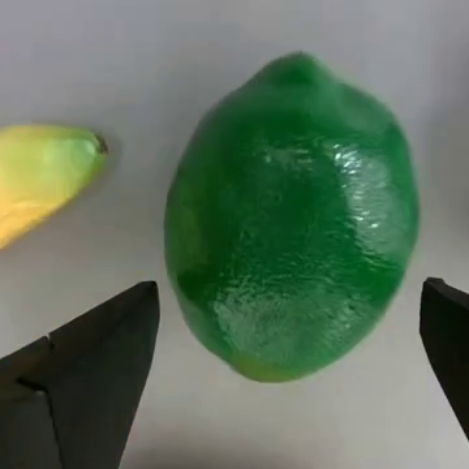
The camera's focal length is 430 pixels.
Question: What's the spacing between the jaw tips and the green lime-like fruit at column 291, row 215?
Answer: approx 2.9 centimetres

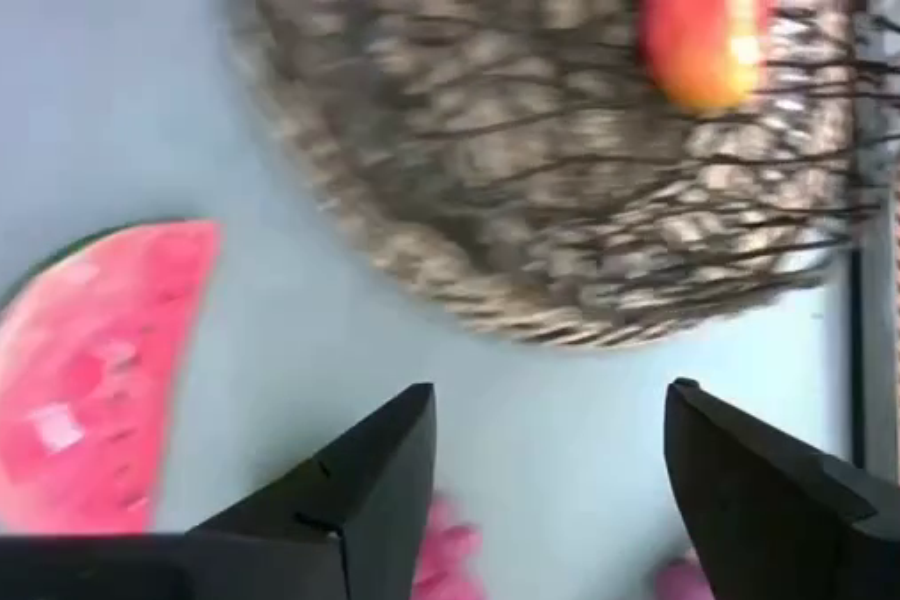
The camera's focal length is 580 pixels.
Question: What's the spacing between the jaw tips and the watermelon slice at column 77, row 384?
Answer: approx 20.8 centimetres

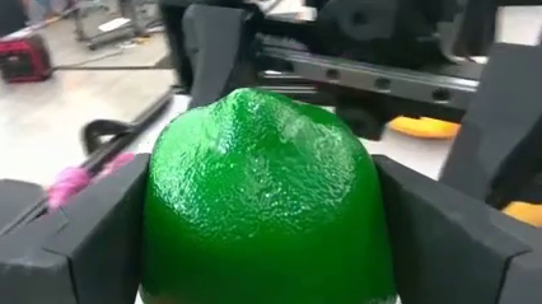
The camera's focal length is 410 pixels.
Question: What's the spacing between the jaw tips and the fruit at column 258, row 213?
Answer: approx 3.3 centimetres

